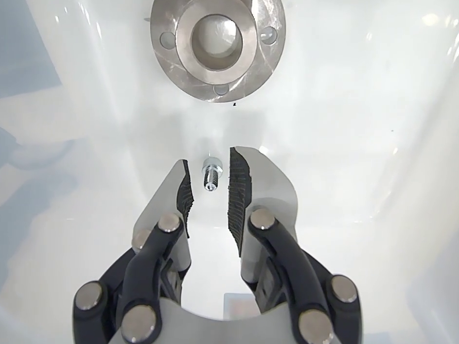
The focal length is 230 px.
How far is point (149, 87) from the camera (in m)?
0.116
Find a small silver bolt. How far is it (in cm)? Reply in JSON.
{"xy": [212, 176], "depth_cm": 13.5}
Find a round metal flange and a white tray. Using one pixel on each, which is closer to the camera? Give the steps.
Round metal flange: at (255, 73), depth ≈ 10.3 cm
White tray: at (416, 160), depth ≈ 14.3 cm
Compare the depths: 10.3 < 14.3
Answer: round metal flange
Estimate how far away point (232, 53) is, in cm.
8.8
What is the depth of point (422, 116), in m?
0.125
